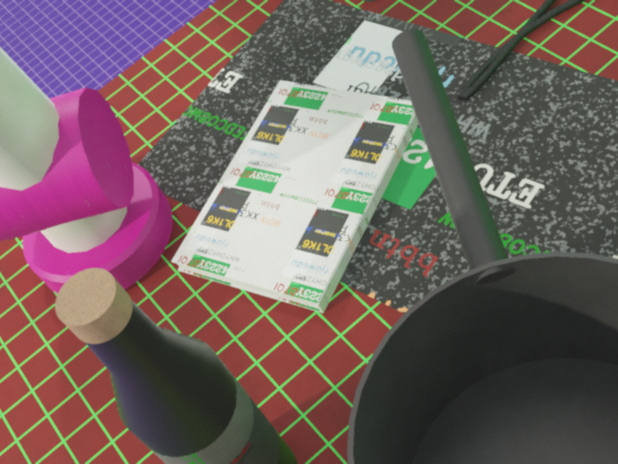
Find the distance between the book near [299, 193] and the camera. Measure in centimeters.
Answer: 69.3
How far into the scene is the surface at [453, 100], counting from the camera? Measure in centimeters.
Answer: 72.0
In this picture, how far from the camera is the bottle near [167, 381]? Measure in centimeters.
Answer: 44.3
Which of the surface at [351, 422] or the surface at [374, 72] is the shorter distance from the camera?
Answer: surface at [351, 422]
